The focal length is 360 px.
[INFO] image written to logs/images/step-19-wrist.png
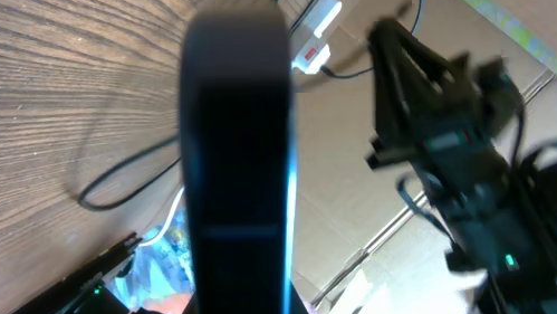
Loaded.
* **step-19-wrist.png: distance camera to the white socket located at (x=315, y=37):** 50.6 cm
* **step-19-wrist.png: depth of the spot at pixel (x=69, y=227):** 32.2 cm
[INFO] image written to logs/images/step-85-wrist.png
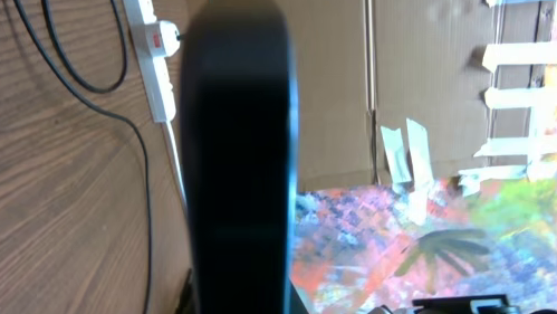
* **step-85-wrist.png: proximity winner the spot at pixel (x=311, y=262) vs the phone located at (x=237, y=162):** the phone located at (x=237, y=162)
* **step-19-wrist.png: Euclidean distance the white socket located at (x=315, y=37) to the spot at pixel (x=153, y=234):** 48.0 cm
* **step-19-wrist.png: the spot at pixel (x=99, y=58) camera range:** 18.0 cm
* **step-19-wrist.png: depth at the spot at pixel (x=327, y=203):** 96.9 cm
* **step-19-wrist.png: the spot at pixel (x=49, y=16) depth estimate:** 13.4 cm
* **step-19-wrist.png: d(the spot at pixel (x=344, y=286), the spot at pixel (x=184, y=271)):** 46.6 cm
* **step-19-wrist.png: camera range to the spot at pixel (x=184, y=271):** 107.8 cm
